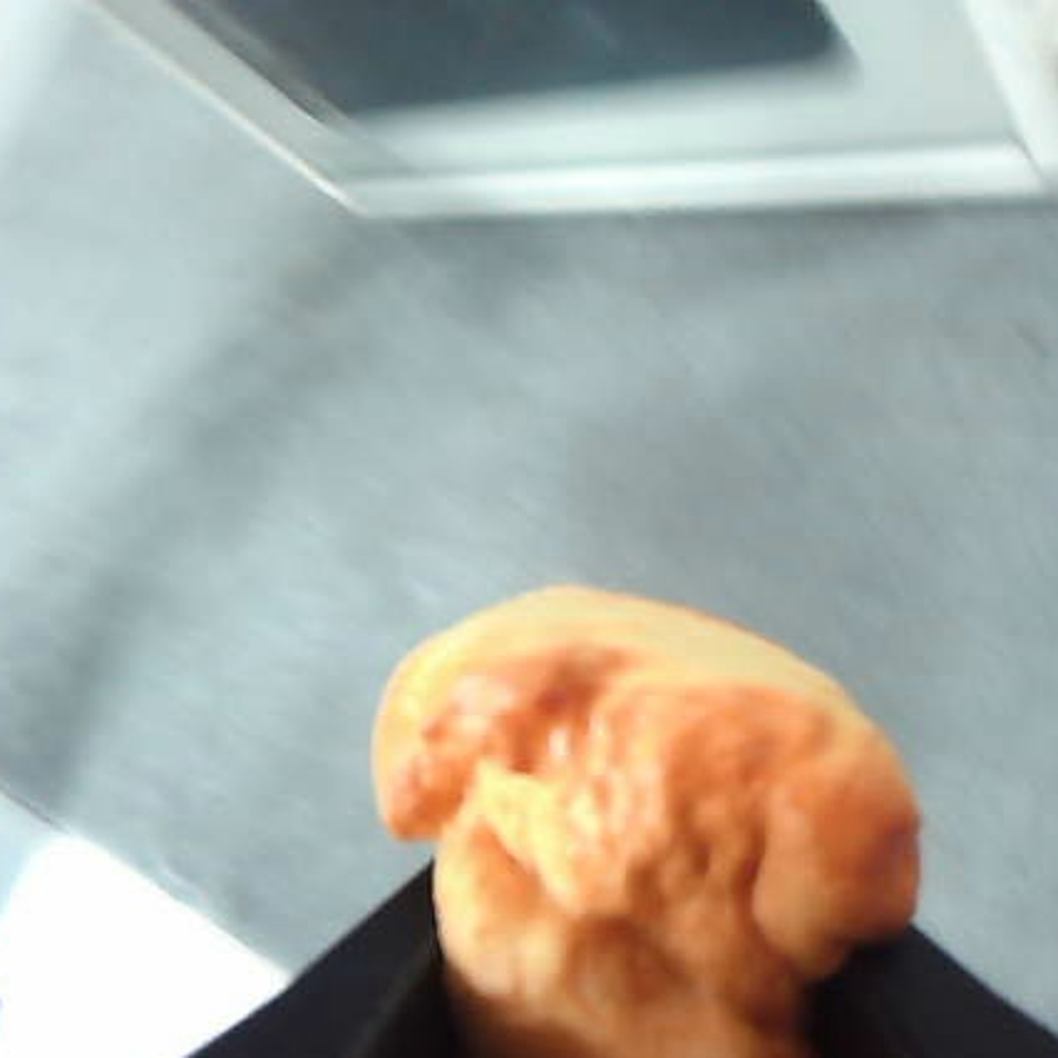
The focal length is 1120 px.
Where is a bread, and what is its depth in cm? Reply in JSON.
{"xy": [646, 820], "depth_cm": 8.4}
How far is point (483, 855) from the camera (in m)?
0.090
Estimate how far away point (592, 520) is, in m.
0.382
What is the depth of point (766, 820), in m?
0.086
